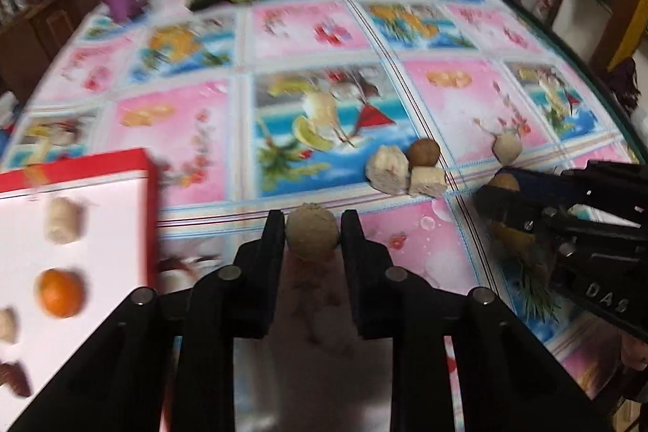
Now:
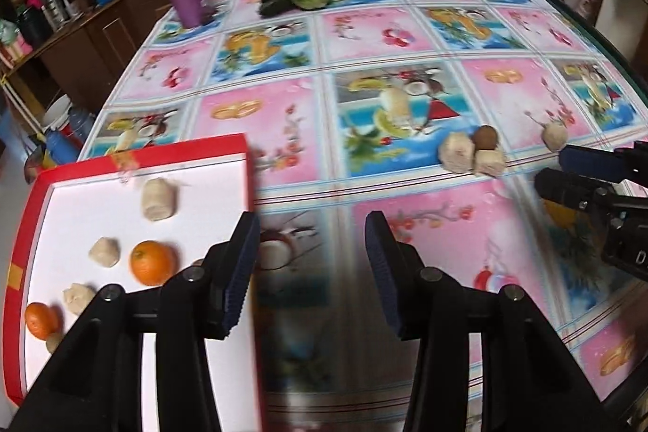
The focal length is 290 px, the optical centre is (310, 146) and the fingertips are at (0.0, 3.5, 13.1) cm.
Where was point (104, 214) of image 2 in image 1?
[17, 234]
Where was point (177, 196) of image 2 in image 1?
[82, 217]
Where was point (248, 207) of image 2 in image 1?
[147, 232]
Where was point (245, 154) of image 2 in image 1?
[146, 171]
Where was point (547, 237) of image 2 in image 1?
[497, 266]
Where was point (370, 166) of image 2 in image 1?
[285, 184]
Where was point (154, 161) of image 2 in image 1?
[60, 177]
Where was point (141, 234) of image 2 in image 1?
[47, 260]
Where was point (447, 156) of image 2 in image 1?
[375, 175]
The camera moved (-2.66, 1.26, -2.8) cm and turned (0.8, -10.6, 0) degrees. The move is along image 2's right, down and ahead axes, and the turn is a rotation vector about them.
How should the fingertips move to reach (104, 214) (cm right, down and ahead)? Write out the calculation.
In image 1: (17, 234)
Lens distortion: too large to triangulate
Depth by eye ≈ 20.4 cm
Right of the camera ≈ -18.3 cm
Down from the camera ≈ 6.0 cm
Offset = (right, down, depth) - fingertips = (-18.3, 6.0, 20.4) - (0.0, 3.5, 13.1) = (-18.3, 2.5, 7.3) cm
Would closing now pinch that exact spot? no
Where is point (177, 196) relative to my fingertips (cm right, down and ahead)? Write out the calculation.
In image 1: (82, 217)
Lens distortion: too large to triangulate
Depth by eye ≈ 21.2 cm
Right of the camera ≈ -10.6 cm
Down from the camera ≈ 4.0 cm
Offset = (right, down, depth) - fingertips = (-10.6, 4.0, 21.2) - (0.0, 3.5, 13.1) = (-10.6, 0.5, 8.1) cm
Would closing now pinch that exact spot? no
